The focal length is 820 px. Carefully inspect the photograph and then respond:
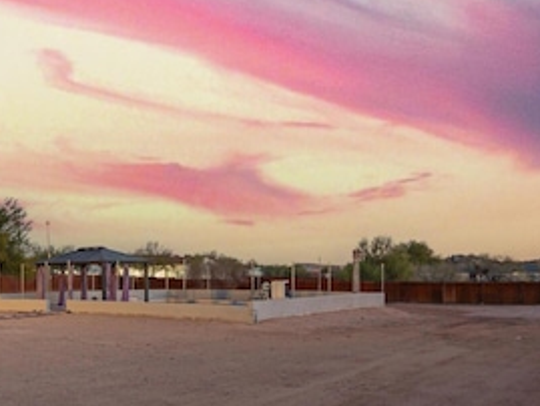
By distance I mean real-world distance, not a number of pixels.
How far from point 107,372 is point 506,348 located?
12460 mm

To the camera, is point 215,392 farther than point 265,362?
No

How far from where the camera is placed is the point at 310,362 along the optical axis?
17.8m

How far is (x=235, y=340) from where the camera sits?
75.7ft

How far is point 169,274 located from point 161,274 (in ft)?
8.00

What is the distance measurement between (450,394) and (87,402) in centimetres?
583

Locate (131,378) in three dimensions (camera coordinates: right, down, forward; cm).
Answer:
(-247, 316, 1430)

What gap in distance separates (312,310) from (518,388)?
2232cm

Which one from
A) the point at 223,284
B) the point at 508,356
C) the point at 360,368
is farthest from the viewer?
the point at 223,284

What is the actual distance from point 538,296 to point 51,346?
49.2m

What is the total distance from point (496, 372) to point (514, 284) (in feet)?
159

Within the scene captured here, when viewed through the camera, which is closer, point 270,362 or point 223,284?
point 270,362

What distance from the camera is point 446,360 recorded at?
1920 centimetres

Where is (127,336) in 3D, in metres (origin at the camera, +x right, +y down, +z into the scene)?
(-4.16, 3.92, 23.45)

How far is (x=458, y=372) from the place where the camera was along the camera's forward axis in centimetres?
1675

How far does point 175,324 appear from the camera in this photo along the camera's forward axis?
28451 mm

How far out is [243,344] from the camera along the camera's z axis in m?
21.9

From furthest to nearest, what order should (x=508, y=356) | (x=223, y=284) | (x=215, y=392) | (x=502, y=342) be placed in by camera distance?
1. (x=223, y=284)
2. (x=502, y=342)
3. (x=508, y=356)
4. (x=215, y=392)

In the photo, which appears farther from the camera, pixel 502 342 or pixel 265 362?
pixel 502 342

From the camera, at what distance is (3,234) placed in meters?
59.2

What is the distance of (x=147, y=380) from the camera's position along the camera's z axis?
46.2 feet

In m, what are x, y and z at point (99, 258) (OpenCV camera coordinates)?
(-7.76, 2.51, 36.54)

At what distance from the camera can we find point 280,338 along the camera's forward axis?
80.0 ft
